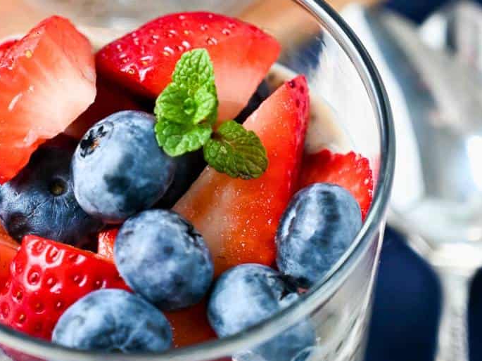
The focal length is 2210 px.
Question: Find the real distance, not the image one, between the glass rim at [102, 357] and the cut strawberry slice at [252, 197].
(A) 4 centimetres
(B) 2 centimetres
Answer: (A)

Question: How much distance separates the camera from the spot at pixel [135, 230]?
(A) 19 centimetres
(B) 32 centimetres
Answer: (B)

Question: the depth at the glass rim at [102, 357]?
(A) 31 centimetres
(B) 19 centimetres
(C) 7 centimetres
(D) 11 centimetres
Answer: (A)

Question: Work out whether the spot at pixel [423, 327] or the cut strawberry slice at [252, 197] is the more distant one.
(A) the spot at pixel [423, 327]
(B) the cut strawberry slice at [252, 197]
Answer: (A)

